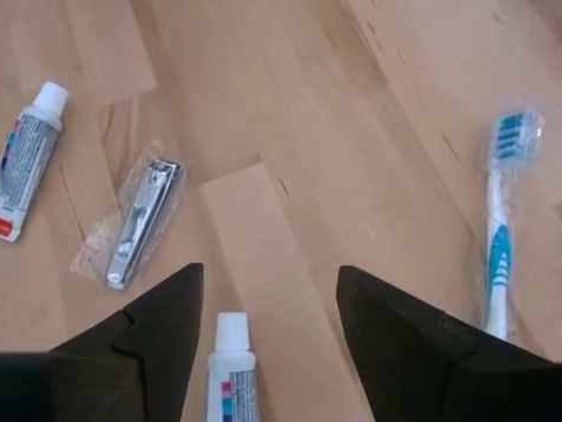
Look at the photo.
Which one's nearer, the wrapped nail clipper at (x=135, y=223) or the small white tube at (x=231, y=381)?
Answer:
small white tube
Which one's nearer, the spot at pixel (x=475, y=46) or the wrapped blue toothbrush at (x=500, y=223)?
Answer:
wrapped blue toothbrush at (x=500, y=223)
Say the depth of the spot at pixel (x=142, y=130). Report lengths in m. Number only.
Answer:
0.239
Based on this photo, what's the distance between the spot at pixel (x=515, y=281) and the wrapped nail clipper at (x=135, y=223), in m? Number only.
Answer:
0.209
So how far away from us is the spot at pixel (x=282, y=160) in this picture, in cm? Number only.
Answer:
23.2
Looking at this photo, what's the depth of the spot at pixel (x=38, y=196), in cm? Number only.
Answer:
22.5
